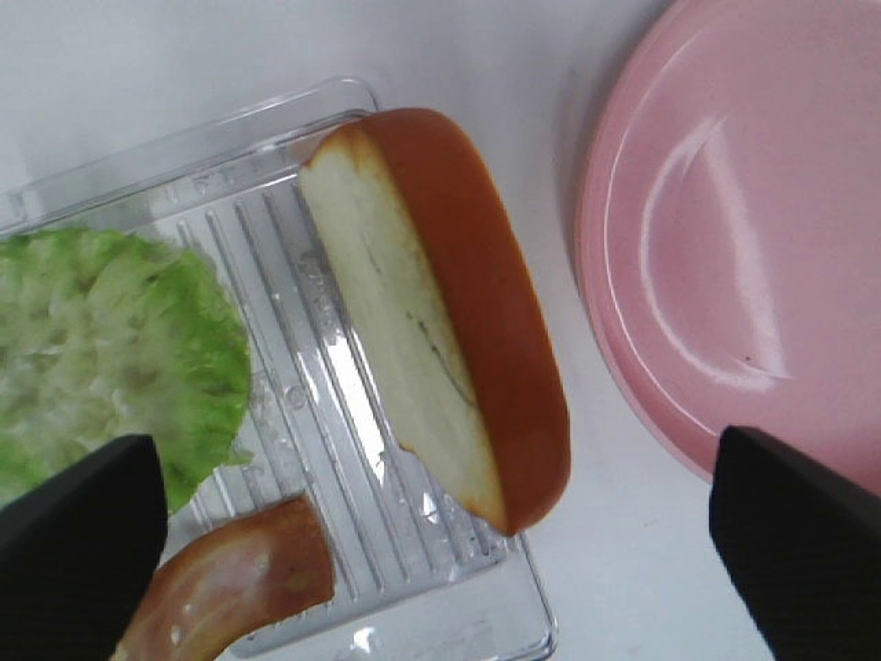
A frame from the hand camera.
The left-right offset of the plate located at column 730, row 219 with respect to the end effector is 4 in to the right.
The straight-line distance between the gripper tips and the lettuce is 6 in.
Distance from the claw tips to the bread slice located at column 399, row 192 is estimated at 2 in.
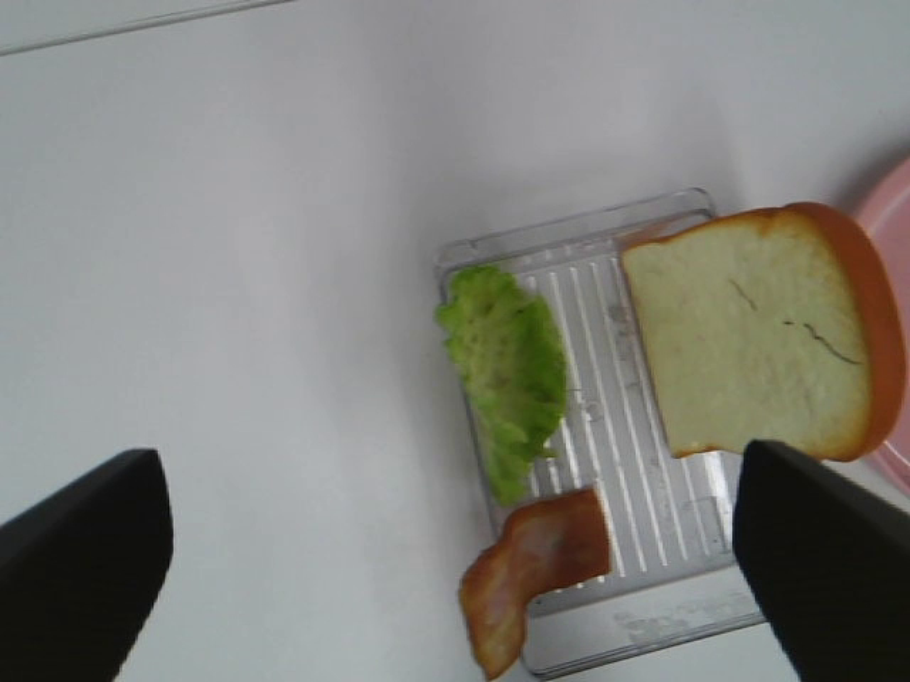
The left-right offset of the tray located at column 674, row 588 with respect to the end effector is 5 in to the right.
The straight-line distance between the gripper tips and the bread slice is 8 in.
Distance from the claw tips to the bacon strip is estimated at 10 in.
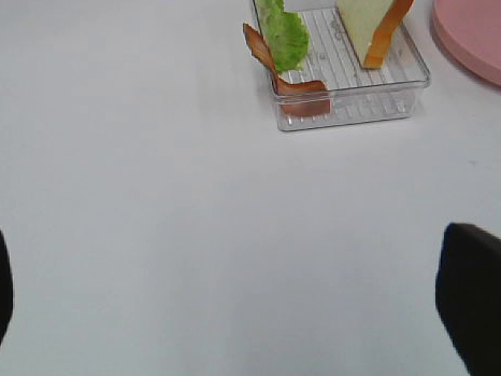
The left-right offset of the tray located at column 360, row 96 with respect to the end effector is 5 in to the right.
The straight-line distance between the gripper tips and the lettuce is 16 in.
